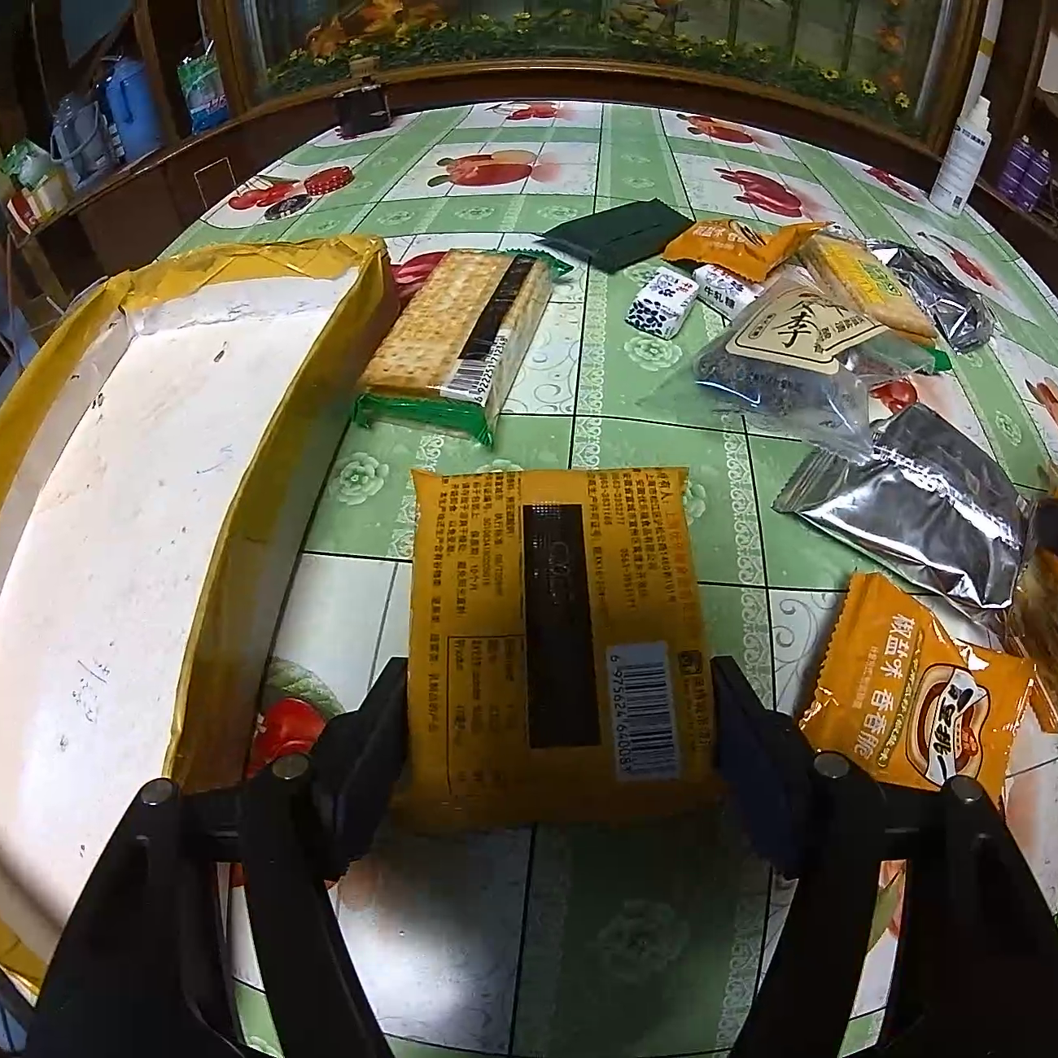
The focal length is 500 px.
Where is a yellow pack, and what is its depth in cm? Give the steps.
Pixel: (560, 670)
Edge pixels: (409, 650), (705, 647)
Apparent size = sqrt((705 - 409)^2 + (650 - 647)^2) = 296 px
Real size ≈ 6.5 cm
Depth = focal length * real size / apparent size = 500 * 6.5 / 296 = 11.0 cm
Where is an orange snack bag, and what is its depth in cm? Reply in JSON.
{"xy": [727, 244], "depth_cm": 19.0}
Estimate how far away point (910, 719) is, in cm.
10.2
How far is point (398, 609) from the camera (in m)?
0.131
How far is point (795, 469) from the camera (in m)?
0.157
